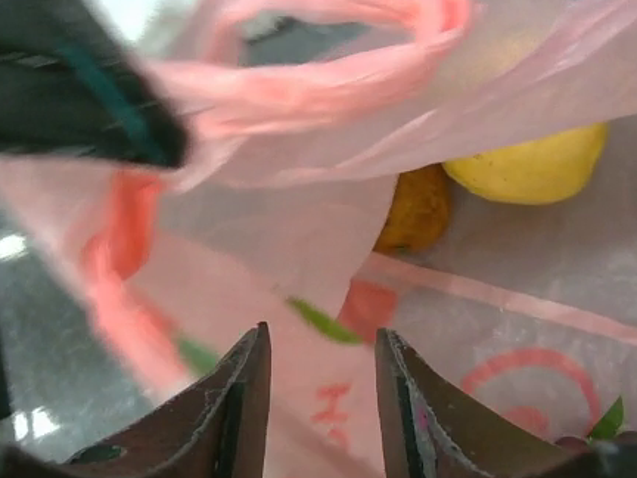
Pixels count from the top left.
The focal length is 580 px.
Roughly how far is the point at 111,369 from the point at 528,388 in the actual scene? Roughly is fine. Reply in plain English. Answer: The point at 111,369 and the point at 528,388 sit about 232 millimeters from each other.
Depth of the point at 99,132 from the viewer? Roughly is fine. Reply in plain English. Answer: The scene depth at the point at 99,132 is 151 millimeters.
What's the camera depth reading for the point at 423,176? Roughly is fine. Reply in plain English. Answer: The depth of the point at 423,176 is 286 millimeters.
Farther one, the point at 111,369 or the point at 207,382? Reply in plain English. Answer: When the point at 111,369 and the point at 207,382 are compared by camera distance, the farther is the point at 111,369.
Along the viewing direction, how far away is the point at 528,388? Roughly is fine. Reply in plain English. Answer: The z-distance from the camera to the point at 528,388 is 275 millimeters.
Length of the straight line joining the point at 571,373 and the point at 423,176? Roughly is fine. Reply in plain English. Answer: The segment joining the point at 571,373 and the point at 423,176 has a length of 119 millimeters.
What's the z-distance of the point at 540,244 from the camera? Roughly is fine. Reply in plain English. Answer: The scene depth at the point at 540,244 is 289 millimeters.
